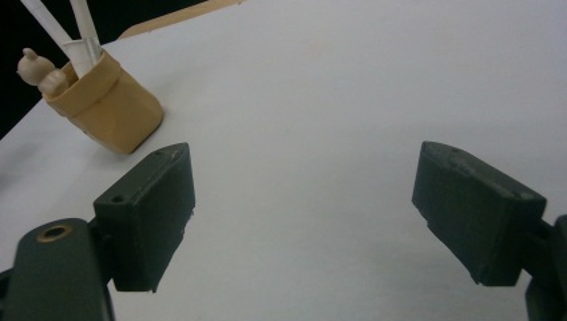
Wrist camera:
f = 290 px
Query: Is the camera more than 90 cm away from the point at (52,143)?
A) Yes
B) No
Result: B)
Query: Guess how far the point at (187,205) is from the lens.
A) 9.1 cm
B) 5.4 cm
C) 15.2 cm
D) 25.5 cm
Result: A)
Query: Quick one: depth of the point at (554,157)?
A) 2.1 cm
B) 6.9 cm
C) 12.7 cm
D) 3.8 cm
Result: C)
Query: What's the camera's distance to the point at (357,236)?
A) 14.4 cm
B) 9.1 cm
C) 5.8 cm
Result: A)
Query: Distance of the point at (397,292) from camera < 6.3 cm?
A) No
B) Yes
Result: A)
